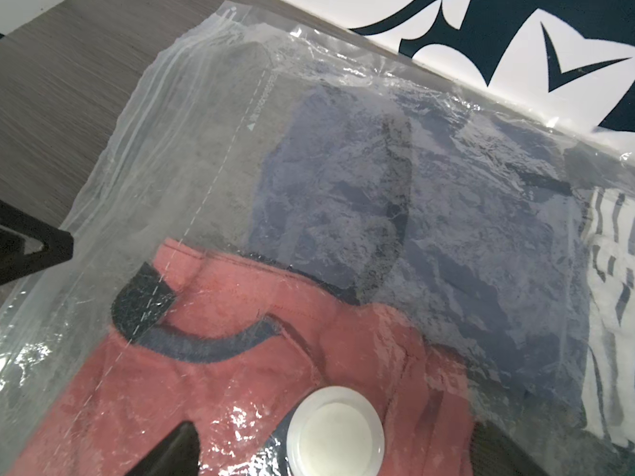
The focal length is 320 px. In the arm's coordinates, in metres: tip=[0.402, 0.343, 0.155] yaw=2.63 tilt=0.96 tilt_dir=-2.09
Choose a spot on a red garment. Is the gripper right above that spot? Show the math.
Red garment: at (424, 390)
Going straight down, the gripper lands at: (345, 436)
Error right in the image: about 0.054 m
Error up in the image: about 0.026 m
Image right, in the arm's axes = (cos(yaw), sin(yaw)) = (cos(2.63), sin(2.63)) = (-0.872, 0.490)
Image up, in the arm's axes = (-sin(yaw), cos(yaw)) = (-0.490, -0.872)
Move = error right * image right + error up * image up = 0.054 * (-0.872, 0.490) + 0.026 * (-0.490, -0.872) = (-0.060, 0.004) m
New position = tip + move = (0.402, 0.343) + (-0.060, 0.004) = (0.342, 0.347) m
Distance to move = sqrt((-0.060)^2 + 0.004^2) = 0.060 m
Lined up (within 0.02 m)? 0.060 >= 0.02, so no
